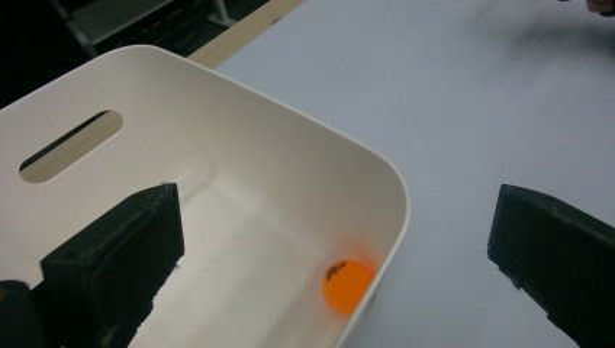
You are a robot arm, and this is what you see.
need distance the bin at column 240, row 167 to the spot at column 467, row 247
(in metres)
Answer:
0.219
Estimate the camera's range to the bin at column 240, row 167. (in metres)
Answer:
0.302
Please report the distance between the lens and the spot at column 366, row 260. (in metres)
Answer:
0.253
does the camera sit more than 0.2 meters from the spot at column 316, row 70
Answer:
Yes
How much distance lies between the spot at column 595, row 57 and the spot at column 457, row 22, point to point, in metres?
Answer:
0.180
